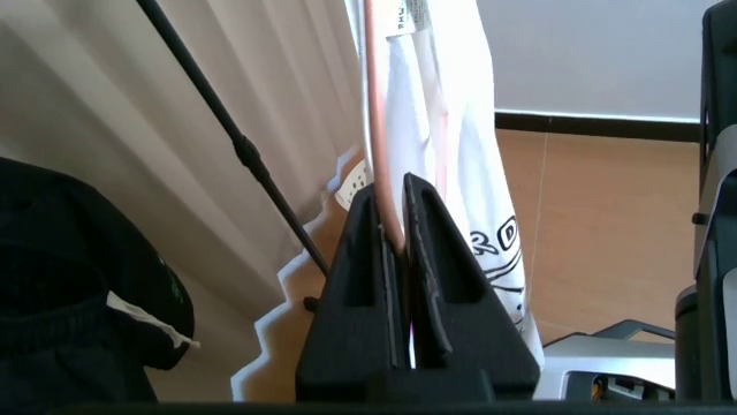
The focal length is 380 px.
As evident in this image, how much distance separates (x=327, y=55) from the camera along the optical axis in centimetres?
118.7

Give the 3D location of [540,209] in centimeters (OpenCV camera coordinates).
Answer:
(64.4, 0.8, 136.0)

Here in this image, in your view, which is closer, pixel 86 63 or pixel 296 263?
pixel 86 63

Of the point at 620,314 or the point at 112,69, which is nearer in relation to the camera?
the point at 112,69

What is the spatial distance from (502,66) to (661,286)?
89.6cm

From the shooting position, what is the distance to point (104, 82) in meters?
0.62

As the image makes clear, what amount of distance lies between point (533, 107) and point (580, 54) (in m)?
0.28

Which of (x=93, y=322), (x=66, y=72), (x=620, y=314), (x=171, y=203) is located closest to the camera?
(x=93, y=322)

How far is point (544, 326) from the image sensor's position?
3.641ft

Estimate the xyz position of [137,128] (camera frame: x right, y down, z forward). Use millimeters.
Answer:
(-428, -147, 696)

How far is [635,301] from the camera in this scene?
1.09 m

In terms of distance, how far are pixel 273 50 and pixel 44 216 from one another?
68.9 centimetres

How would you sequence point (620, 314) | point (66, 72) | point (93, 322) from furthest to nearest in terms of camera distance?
point (620, 314) → point (66, 72) → point (93, 322)

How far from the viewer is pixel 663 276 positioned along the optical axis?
111.3cm

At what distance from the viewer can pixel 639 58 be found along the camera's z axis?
3.839 feet

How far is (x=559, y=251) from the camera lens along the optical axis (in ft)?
4.08

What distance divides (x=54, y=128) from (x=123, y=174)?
0.14 m

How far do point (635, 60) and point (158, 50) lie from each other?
1356mm

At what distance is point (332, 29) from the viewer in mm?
1180

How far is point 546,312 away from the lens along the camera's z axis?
113.8 centimetres

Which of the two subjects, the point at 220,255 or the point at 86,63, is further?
the point at 220,255

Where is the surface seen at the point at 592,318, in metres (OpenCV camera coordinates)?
(0.674, 0.332, 1.093)

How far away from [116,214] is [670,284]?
4.629 ft
